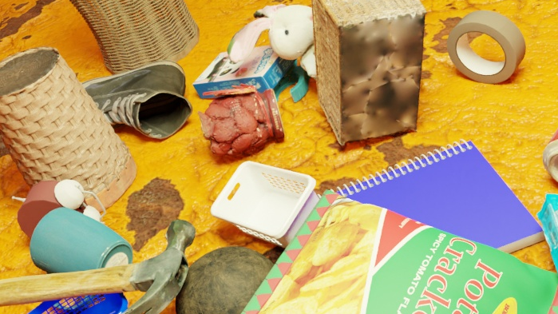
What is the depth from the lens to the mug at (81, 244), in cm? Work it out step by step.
Opposite edges: (30, 250), (129, 243)
Real span across the line of sight ≈ 12.0 cm
Apparent span = √((129 − 30)² + (250 − 243)²) = 99 px
Focal length ≈ 730 px
Distance = focal length × real span / apparent span = 730 × 12.0 / 99 = 88.5 cm
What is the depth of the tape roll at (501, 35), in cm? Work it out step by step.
Opposite edges: (447, 46), (525, 46)
Real span across the line of sight ≈ 10.1 cm
Apparent span = 525 − 447 = 78 px
Distance = focal length × real span / apparent span = 730 × 10.1 / 78 = 94.5 cm
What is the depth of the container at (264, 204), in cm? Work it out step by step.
Opposite edges: (229, 178), (306, 219)
Real span across the line of sight ≈ 9.9 cm
Apparent span = √((306 − 229)² + (219 − 178)²) = 87 px
Distance = focal length × real span / apparent span = 730 × 9.9 / 87 = 83.1 cm
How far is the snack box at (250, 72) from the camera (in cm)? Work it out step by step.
Opposite edges: (194, 81), (293, 64)
Real span across the line of sight ≈ 15.6 cm
Apparent span = √((293 − 194)² + (81 − 64)²) = 100 px
Distance = focal length × real span / apparent span = 730 × 15.6 / 100 = 113.9 cm
